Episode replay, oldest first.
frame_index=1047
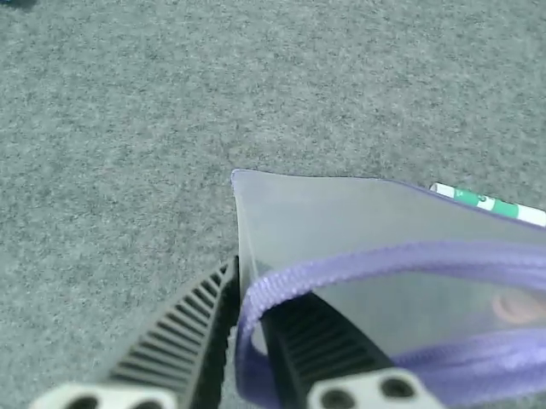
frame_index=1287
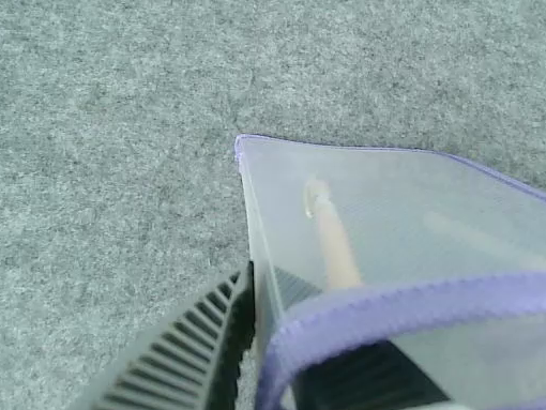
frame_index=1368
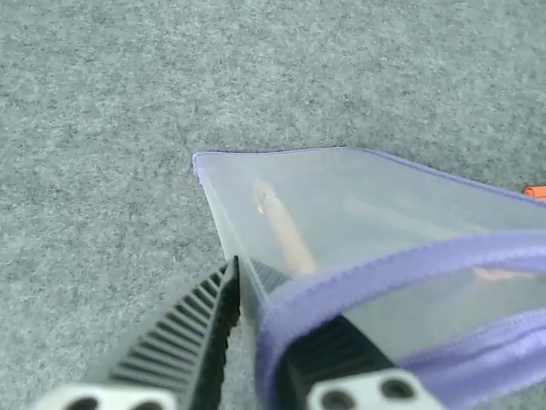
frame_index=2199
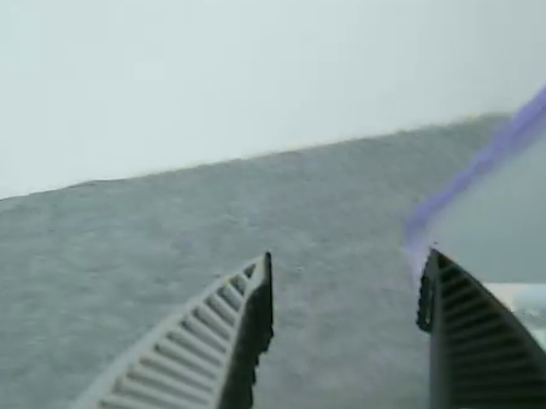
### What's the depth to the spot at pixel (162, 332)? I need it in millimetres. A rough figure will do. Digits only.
98

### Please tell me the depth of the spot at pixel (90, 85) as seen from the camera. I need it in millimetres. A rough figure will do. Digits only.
485

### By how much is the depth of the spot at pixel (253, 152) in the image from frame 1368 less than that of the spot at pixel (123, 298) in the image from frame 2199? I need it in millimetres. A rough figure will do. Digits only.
119

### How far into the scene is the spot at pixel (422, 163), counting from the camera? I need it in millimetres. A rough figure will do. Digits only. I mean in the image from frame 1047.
316

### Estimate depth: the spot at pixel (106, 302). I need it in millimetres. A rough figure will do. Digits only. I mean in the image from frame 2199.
412

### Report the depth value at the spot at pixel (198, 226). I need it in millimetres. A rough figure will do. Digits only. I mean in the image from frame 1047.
291

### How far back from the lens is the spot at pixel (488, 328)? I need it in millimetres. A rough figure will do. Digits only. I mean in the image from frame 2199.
104

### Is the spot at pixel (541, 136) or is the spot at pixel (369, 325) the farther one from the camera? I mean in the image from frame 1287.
spot at pixel (541, 136)

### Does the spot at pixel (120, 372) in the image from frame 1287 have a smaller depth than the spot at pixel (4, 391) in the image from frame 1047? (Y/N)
Y.

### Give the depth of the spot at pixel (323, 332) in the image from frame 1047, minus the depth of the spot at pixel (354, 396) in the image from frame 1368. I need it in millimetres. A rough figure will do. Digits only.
24

